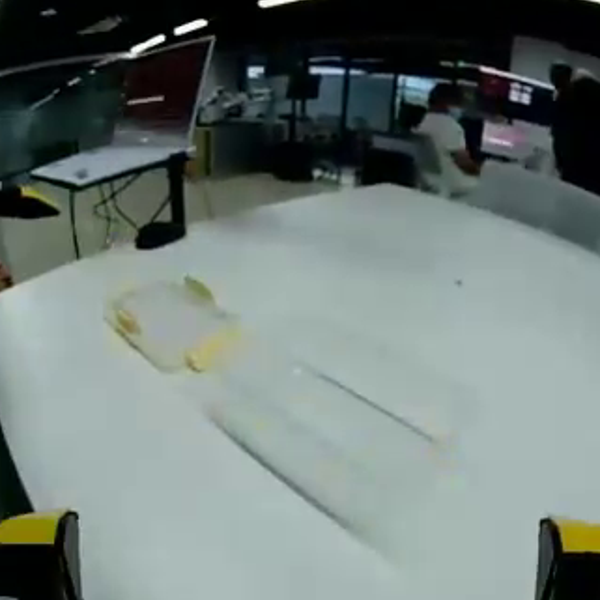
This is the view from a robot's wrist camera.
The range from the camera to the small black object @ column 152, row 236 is 63.1 cm.
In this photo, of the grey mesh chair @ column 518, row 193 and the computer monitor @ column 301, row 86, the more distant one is the computer monitor.
